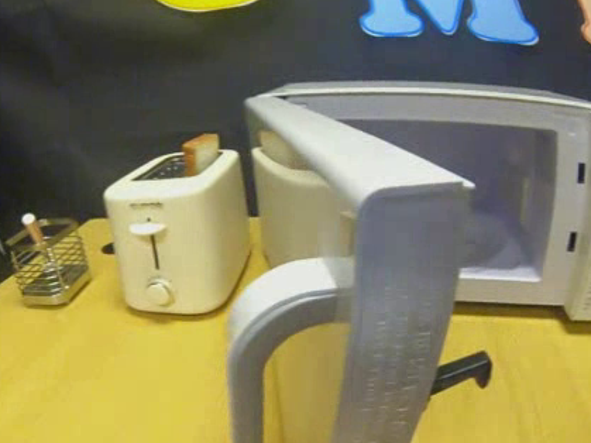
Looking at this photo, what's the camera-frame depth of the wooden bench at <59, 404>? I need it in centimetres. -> 33.3 cm.
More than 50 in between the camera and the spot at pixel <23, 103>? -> No.
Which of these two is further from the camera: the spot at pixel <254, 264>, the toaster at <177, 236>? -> The spot at pixel <254, 264>.
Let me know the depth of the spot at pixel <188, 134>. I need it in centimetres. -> 82.6 cm.
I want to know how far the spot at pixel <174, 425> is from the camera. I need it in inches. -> 12.4 in.
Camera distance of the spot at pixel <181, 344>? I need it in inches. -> 16.5 in.
